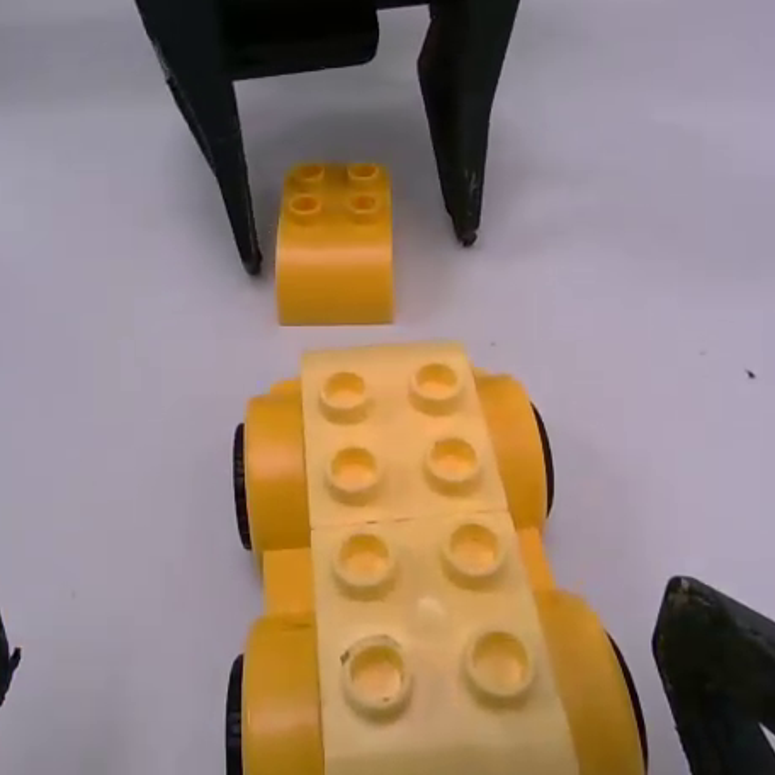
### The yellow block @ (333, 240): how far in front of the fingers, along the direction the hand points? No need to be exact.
about 11 cm

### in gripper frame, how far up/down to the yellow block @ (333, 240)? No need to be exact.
3 cm up

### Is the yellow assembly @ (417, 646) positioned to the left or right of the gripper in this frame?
right

